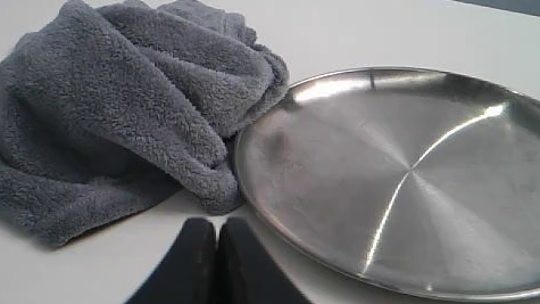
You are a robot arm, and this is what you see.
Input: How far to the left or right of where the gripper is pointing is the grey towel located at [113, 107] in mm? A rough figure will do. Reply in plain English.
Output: The lateral move that lines the hand up with the grey towel is 61 millimeters to the left.
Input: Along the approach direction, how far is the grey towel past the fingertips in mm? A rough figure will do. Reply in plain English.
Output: Looking down the gripper's axis, the fingertips are behind the grey towel by 244 millimeters.
